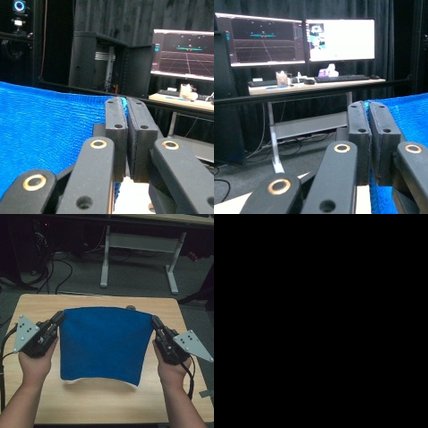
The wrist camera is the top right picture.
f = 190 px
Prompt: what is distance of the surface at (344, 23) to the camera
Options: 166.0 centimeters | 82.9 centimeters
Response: 166.0 centimeters

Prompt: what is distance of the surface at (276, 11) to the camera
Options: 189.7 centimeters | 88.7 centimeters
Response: 189.7 centimeters

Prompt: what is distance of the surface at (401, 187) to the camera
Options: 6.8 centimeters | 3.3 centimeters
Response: 6.8 centimeters

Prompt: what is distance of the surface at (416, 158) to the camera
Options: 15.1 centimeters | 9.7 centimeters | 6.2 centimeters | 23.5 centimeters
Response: 6.2 centimeters

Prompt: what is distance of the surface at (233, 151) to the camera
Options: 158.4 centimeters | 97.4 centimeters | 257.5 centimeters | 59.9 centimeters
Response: 158.4 centimeters

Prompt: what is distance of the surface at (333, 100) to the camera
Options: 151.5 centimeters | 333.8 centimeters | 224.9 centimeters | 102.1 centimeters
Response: 224.9 centimeters

